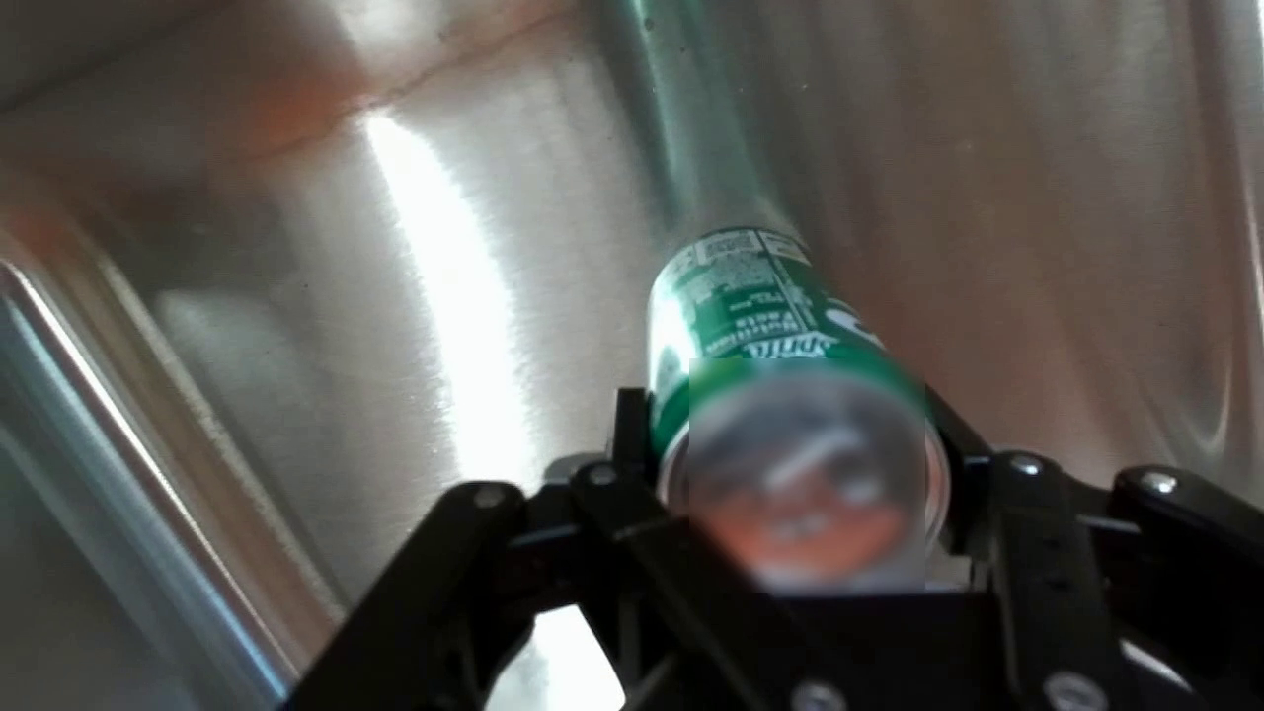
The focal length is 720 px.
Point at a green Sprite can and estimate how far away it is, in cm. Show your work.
Pixel: (796, 442)
Opposite edges: (651, 413), (924, 405)
Span in pixels = √((924 − 651)² + (413 − 405)²) = 273 px
Real span ≈ 5.2 cm
Distance from the camera = focal length × real span ÷ span in pixels = 720 × 5.2 ÷ 273 = 13.7 cm
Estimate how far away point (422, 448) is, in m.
0.254
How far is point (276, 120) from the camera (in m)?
0.219
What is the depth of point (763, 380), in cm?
13.2
